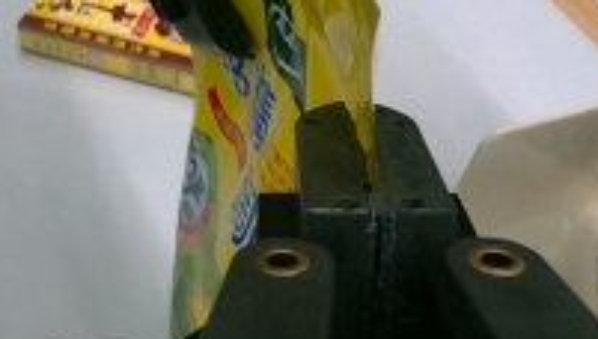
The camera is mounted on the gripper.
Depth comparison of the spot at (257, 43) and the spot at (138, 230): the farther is the spot at (138, 230).
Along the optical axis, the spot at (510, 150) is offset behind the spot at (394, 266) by 211 mm.
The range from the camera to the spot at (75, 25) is 381 mm.
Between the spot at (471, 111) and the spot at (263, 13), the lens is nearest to the spot at (263, 13).
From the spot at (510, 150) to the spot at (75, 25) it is 258 mm.
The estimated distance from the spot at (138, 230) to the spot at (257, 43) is 197 mm.
